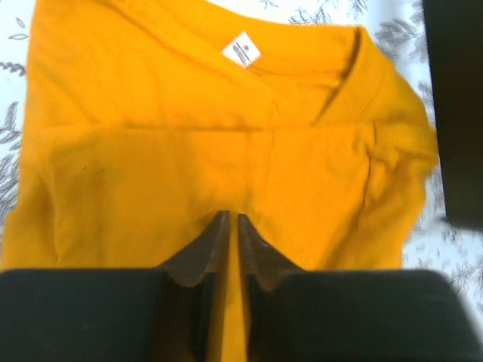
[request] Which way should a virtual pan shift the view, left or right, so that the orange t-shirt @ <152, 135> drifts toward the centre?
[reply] left
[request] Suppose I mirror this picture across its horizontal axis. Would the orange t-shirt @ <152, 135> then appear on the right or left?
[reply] left
